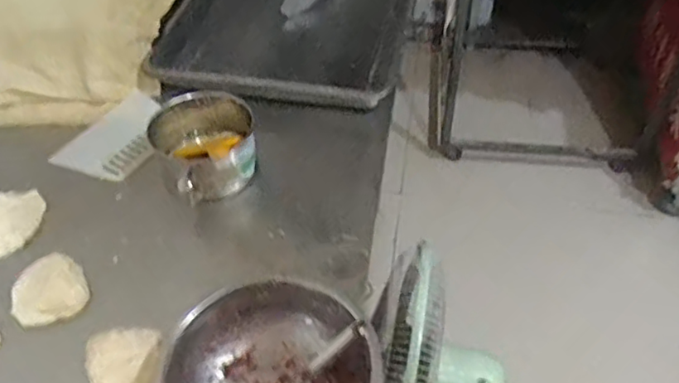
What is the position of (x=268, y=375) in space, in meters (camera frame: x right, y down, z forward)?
(-0.073, 0.189, 0.636)

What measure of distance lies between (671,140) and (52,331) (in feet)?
4.567

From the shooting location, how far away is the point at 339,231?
767 mm

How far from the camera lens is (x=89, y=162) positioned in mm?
849

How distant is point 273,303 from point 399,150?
46.95 inches

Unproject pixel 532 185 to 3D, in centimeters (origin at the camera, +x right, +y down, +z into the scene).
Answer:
(56.0, -1.8, 180.2)

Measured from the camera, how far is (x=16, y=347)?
2.217 feet

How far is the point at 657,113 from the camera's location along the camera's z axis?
150.0cm

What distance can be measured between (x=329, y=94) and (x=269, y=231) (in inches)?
8.64

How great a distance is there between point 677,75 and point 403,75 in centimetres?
77.6

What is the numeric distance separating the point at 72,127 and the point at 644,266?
147.5 centimetres

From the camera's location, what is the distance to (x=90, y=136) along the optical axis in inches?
34.56

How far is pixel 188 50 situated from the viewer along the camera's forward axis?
1.027 metres

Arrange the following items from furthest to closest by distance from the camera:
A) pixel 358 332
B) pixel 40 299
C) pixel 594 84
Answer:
1. pixel 594 84
2. pixel 40 299
3. pixel 358 332

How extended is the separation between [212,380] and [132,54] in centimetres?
53.0

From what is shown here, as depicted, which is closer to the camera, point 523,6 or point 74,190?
point 74,190

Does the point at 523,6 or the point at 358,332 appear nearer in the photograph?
the point at 358,332

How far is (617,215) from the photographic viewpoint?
167.6 cm

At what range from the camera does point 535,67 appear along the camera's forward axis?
1841 millimetres

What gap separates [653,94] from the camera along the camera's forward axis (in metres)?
1.487

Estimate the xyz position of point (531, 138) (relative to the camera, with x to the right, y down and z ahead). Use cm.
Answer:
(55.3, -15.2, 178.8)

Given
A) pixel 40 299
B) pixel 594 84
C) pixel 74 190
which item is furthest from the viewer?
pixel 594 84
